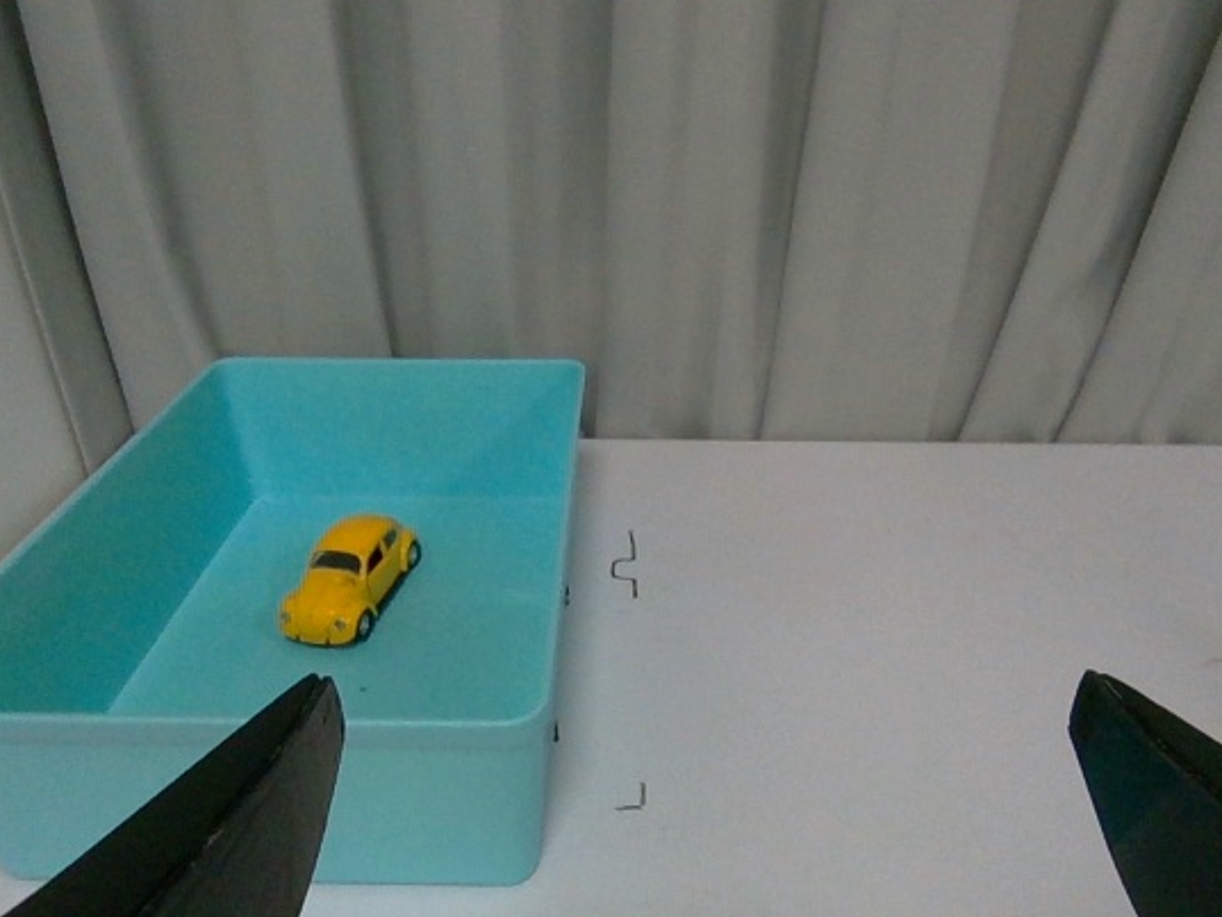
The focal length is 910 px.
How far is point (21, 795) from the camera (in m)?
0.328
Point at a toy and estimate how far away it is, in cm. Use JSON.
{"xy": [362, 558], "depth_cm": 48.3}
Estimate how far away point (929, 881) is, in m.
0.374
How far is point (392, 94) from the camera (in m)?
0.543
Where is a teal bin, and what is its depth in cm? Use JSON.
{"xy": [119, 642], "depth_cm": 45.3}
